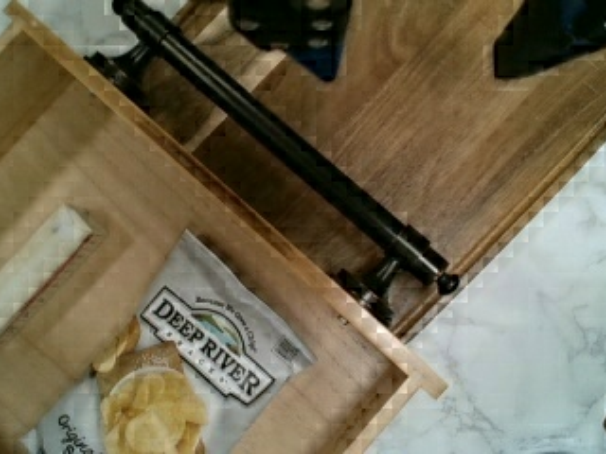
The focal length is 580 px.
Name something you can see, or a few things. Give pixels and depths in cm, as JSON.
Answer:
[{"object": "dark wooden tray", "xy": [461, 142], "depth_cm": 45.0}, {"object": "small pale block", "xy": [25, 279], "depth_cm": 41.5}, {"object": "black bar handle", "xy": [290, 157], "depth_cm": 38.6}]

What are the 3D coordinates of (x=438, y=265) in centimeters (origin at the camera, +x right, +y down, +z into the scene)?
(8.6, 2.5, 37.0)

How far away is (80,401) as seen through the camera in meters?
0.398

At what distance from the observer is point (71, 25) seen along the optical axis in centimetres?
48.6

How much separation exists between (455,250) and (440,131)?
0.093m

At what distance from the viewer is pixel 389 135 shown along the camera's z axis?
455 mm

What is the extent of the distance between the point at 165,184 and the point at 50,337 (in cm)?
14.5

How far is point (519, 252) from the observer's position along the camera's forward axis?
0.442 meters

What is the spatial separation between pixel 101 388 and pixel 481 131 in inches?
13.15

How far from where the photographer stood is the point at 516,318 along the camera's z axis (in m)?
0.437

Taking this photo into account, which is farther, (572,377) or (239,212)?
(572,377)

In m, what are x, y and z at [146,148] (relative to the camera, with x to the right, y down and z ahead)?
(-0.122, -0.061, 0.455)

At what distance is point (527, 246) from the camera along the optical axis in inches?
17.40

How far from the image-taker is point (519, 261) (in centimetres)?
44.1

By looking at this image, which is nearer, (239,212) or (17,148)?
(239,212)

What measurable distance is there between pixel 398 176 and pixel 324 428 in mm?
196

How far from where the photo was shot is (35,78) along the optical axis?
1.389 feet
